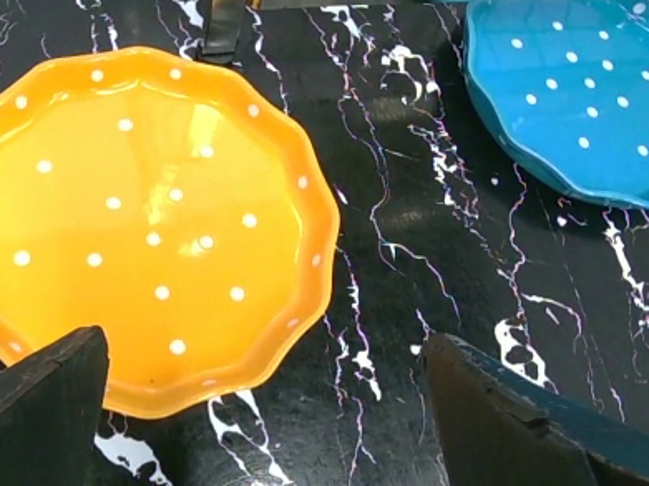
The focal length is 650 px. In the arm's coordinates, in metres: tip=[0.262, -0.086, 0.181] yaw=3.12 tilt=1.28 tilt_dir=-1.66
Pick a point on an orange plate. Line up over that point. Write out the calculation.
Orange plate: at (131, 247)
Where the gripper would land: (190, 451)
Error right in the image ~ -0.036 m
Error up in the image ~ 0.095 m
Image right, in the arm's axes = (cos(yaw), sin(yaw)) = (cos(3.12), sin(3.12)) = (-1.000, 0.022)
Image up, in the arm's axes = (-sin(yaw), cos(yaw)) = (-0.022, -1.000)
Move = error right * image right + error up * image up = -0.036 * (-1.000, 0.022) + 0.095 * (-0.022, -1.000) = (0.034, -0.096) m
Goal = tip + move = (0.262, -0.086) + (0.034, -0.096) = (0.296, -0.182) m
Length of the move = sqrt(0.034**2 + (-0.096)**2) = 0.102 m
Lined up already (within 0.02 m)? 0.102 >= 0.02, so no
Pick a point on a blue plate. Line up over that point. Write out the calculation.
Blue plate: at (595, 98)
Where the gripper would land: (190, 451)
Error right in the image ~ 0.254 m
Error up in the image ~ 0.236 m
Image right, in the arm's axes = (cos(yaw), sin(yaw)) = (cos(3.12), sin(3.12)) = (-1.000, 0.022)
Image up, in the arm's axes = (-sin(yaw), cos(yaw)) = (-0.022, -1.000)
Move = error right * image right + error up * image up = 0.254 * (-1.000, 0.022) + 0.236 * (-0.022, -1.000) = (-0.259, -0.230) m
Goal = tip + move = (0.262, -0.086) + (-0.259, -0.230) = (0.003, -0.316) m
Length of the move = sqrt((-0.259)**2 + (-0.230)**2) = 0.346 m
Lined up already (within 0.02 m)? 0.346 >= 0.02, so no
